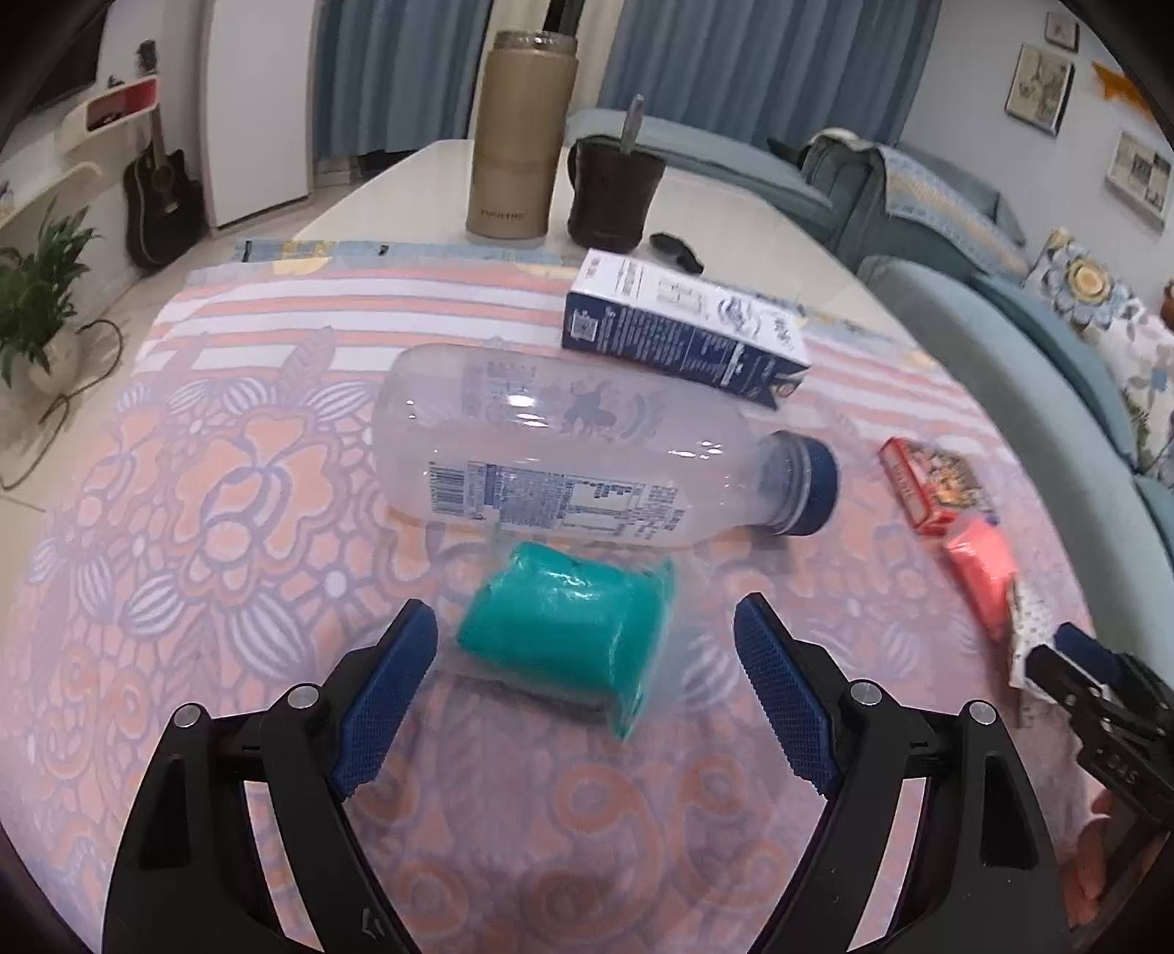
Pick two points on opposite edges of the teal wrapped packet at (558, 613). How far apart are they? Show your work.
True span ≈ 5.1 cm
Endpoints: (485, 582), (655, 654)
Span in pixels = sqrt((655 - 485)^2 + (654 - 582)^2) = 185 px
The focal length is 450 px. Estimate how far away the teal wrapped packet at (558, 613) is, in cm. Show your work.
Distance = focal length * true span / span in pixels = 450 * 5.1 / 185 = 12.4 cm
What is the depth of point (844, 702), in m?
0.066
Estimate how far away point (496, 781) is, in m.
0.107
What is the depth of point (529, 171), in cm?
29.2
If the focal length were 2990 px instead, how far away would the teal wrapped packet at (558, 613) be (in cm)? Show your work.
Distance = focal length * true span / span in pixels = 2990 * 5.1 / 185 = 82.4 cm
